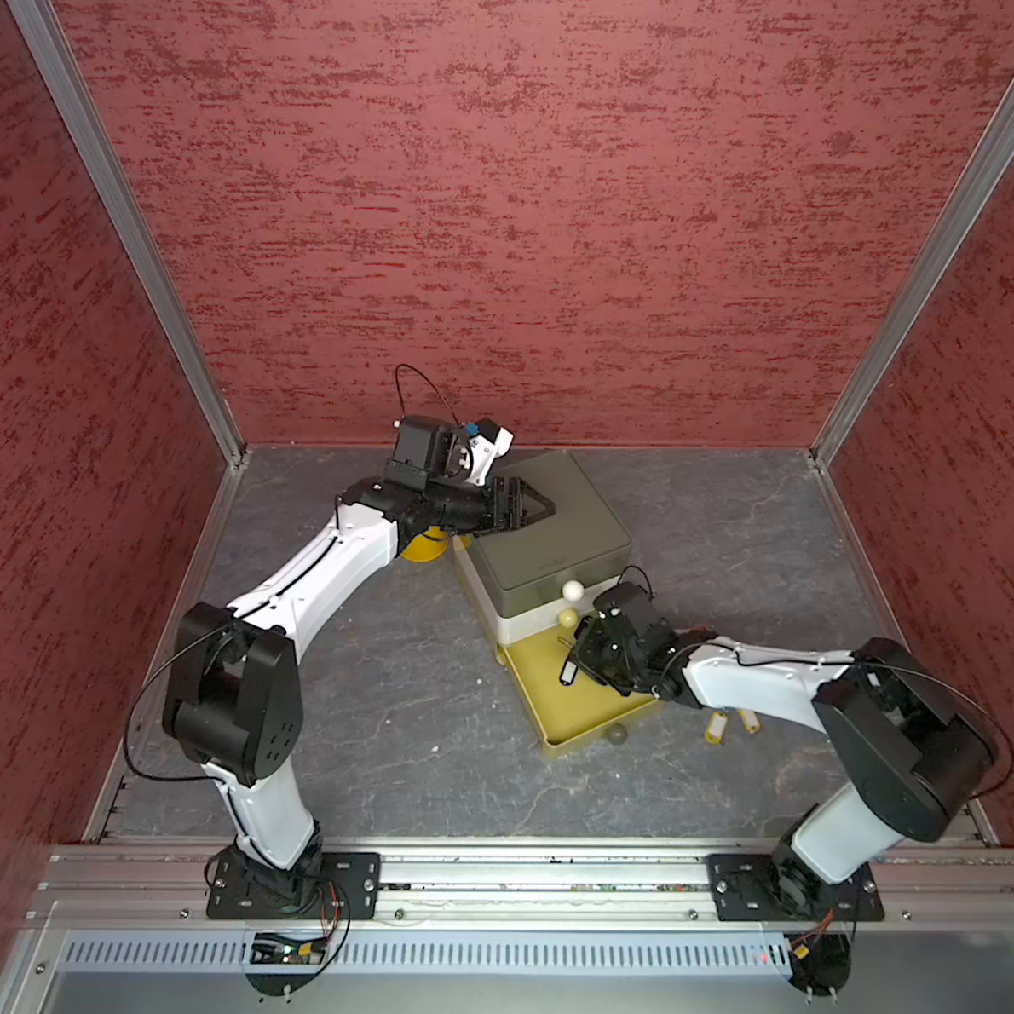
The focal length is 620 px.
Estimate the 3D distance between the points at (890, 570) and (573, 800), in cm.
69.2
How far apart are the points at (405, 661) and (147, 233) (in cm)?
75.1
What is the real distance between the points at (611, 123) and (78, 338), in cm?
75.6
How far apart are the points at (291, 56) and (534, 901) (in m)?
1.070
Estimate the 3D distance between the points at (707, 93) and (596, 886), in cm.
100.5
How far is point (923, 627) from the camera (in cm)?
98.3
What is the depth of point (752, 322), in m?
1.046
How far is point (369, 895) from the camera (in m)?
0.745
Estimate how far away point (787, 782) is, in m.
0.846
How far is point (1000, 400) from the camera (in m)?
0.837
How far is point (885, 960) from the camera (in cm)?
72.4
